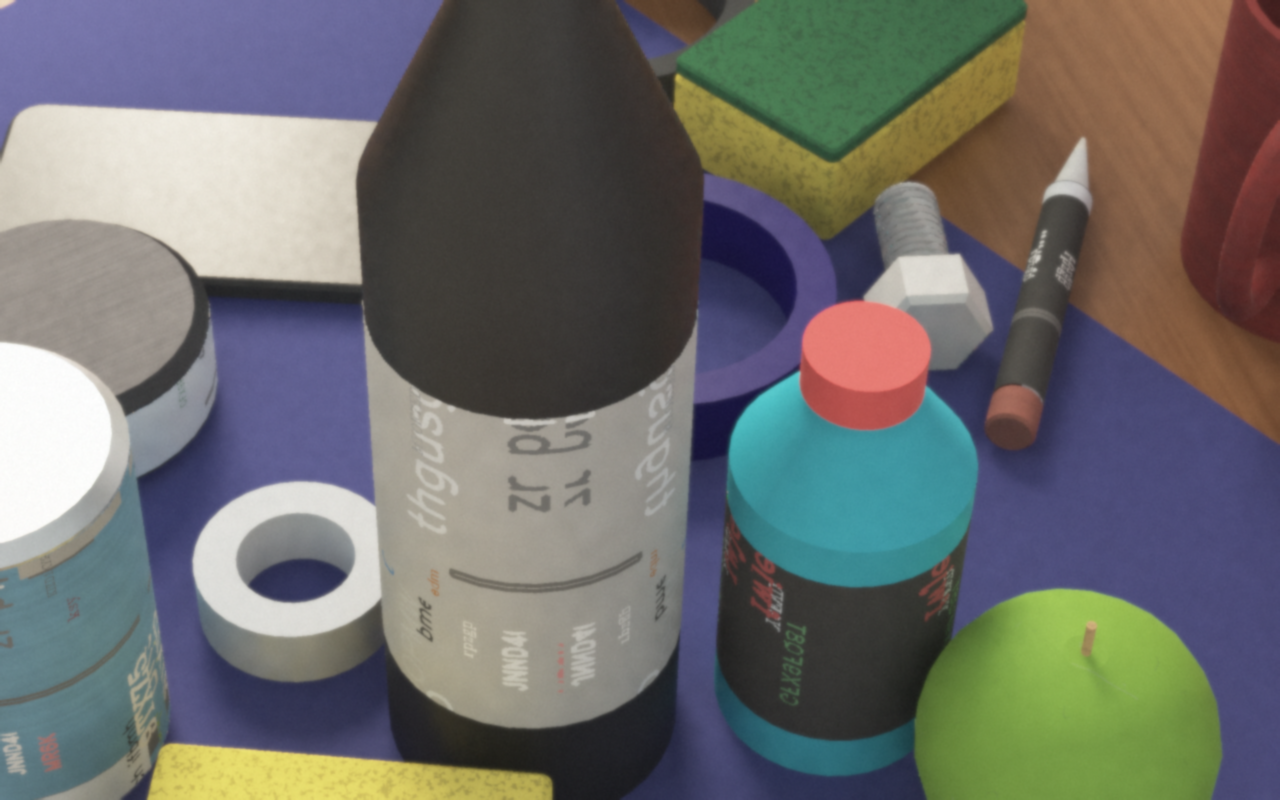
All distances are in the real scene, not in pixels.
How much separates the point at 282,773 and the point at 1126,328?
310 millimetres

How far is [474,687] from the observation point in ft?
2.276

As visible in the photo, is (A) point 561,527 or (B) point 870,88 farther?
(B) point 870,88

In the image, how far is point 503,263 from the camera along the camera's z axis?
1.947 feet

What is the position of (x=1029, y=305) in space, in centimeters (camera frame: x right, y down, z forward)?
(11.5, -2.8, 84.7)

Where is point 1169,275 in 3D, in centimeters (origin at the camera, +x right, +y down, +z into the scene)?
(16.3, -3.8, 88.0)

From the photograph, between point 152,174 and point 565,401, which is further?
point 152,174

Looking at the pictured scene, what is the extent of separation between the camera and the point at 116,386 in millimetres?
786

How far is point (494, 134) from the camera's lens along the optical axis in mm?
583

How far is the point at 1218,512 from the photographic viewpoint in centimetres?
81.1

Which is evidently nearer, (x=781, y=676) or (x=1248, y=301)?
(x=781, y=676)

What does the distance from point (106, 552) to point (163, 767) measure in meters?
0.059

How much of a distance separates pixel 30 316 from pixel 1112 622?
31.6cm

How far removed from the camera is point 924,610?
0.704 metres

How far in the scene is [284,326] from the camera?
85.3 centimetres

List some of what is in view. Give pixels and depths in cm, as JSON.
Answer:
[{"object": "marker", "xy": [1041, 308], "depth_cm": 84.5}]

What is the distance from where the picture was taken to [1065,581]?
0.791 meters

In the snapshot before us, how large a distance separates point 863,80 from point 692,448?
0.458ft
